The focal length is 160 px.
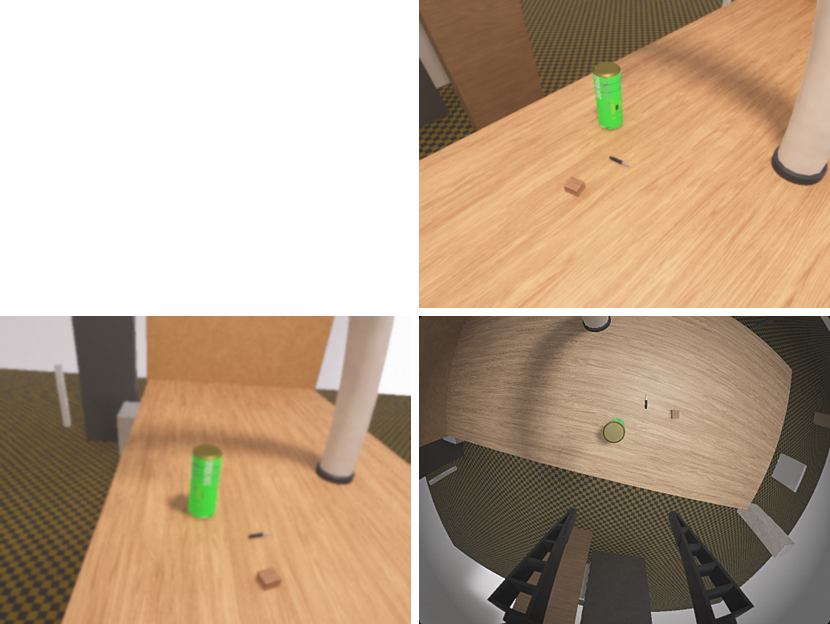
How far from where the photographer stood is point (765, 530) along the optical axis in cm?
117.7

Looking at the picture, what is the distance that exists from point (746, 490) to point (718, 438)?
0.319 metres

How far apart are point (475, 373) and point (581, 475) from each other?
49.97 inches

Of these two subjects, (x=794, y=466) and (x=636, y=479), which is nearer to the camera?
(x=636, y=479)

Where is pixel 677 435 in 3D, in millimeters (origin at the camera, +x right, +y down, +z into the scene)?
(176, -115, 495)

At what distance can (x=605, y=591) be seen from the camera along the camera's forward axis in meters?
1.406

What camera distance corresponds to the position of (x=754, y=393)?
0.421 metres

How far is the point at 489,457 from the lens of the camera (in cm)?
144.4

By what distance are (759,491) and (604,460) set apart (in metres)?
2.242

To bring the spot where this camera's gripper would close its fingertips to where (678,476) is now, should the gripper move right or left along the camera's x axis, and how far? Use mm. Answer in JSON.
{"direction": "right", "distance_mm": 197}

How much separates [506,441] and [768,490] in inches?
111.74

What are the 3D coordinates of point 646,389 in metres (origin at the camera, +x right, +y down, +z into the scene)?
(0.068, -0.248, 0.441)

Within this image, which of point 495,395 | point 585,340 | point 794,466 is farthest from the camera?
point 794,466

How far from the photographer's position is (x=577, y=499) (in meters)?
1.635

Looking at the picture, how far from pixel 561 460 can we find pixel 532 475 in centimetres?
127.2

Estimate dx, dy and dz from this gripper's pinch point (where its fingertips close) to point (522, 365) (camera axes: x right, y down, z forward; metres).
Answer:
(-0.360, -0.401, 0.273)

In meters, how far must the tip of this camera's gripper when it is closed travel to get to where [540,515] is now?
1.997

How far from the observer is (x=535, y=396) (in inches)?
17.32

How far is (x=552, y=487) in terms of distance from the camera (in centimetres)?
158.2

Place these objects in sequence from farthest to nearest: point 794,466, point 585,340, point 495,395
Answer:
point 794,466, point 495,395, point 585,340

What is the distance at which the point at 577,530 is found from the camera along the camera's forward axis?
5.737 ft

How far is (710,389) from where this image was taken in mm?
432

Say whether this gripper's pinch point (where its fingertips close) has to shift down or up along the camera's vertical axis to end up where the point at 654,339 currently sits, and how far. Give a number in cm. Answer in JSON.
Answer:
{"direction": "up", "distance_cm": 44.5}

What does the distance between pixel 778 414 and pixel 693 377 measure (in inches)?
18.75

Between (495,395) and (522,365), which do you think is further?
(495,395)

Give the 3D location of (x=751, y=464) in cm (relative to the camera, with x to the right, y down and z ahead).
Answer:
(55.1, -2.3, 53.3)

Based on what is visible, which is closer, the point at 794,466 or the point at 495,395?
the point at 495,395
